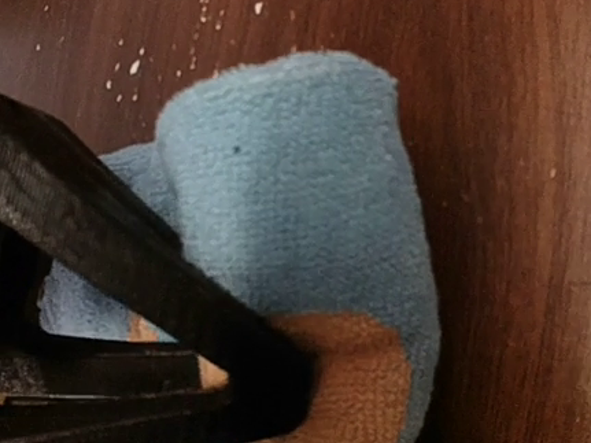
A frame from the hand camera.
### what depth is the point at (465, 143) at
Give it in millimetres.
93 millimetres.

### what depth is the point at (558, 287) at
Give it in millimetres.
82 millimetres.

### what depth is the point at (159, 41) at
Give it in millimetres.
144 millimetres.

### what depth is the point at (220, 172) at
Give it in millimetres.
77 millimetres.

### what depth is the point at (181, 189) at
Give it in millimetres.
82 millimetres.

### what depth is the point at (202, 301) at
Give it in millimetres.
67 millimetres.

